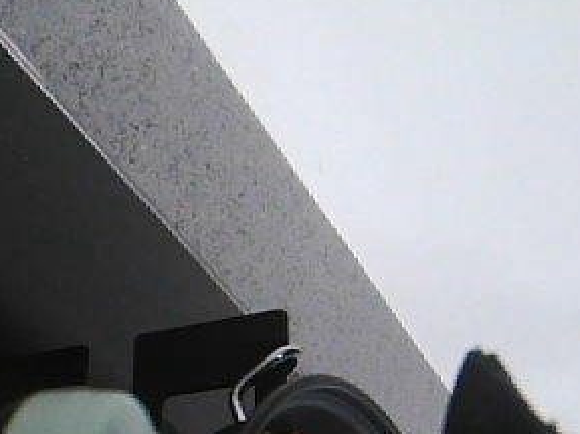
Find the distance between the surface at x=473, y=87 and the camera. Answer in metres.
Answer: 0.425
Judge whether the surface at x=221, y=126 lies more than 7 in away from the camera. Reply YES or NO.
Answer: YES
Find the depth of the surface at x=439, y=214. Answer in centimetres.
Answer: 49.7
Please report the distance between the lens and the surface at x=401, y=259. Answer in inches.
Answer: 21.0
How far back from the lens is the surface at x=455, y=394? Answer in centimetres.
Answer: 12.1
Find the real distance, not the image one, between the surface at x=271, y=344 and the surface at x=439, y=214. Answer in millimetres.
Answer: 245
